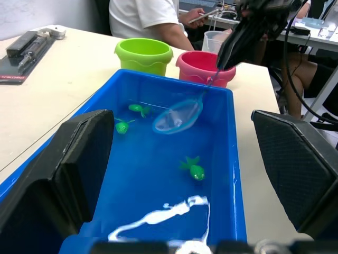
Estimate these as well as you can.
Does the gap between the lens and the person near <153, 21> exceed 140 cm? No
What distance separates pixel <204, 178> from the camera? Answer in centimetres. 26.2 cm
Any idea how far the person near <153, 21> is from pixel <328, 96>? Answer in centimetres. 116.8 cm
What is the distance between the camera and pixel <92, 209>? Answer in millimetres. 71 mm
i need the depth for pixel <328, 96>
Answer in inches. 50.3 in
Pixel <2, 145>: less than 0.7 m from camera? Yes
